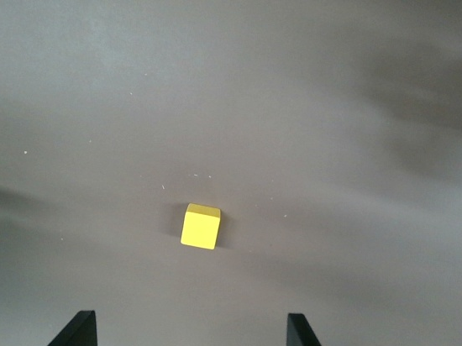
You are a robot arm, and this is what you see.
Q1. Determine the physical width of the small bright yellow cube. Measure in m. Reply in plain English.
A1. 0.049 metres

Q2. So how far away from us is the small bright yellow cube in this picture? Measure in m. Reply in plain English.
A2. Depth: 0.463 metres.

